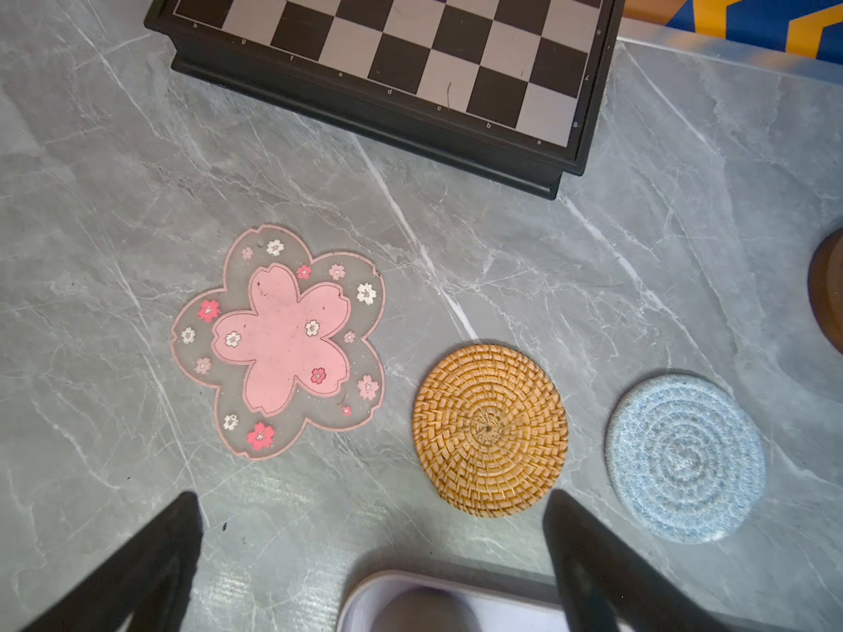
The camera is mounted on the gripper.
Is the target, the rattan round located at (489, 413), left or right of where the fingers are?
right

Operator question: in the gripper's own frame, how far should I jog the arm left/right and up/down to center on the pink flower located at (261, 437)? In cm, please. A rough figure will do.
left: 8, then down: 9

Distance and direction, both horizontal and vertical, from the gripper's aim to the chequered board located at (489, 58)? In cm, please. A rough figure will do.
right: 8, then up: 12

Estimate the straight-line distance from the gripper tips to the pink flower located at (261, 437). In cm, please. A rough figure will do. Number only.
17

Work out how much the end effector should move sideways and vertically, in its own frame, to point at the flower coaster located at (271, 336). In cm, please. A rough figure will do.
left: 7, then down: 4

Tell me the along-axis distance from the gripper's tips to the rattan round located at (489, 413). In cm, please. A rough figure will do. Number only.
13

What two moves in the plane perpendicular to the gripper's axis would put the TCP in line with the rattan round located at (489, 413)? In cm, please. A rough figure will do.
right: 8, then down: 8

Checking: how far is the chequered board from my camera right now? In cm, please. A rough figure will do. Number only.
25

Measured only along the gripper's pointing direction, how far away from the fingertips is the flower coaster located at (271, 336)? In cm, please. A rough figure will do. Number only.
16

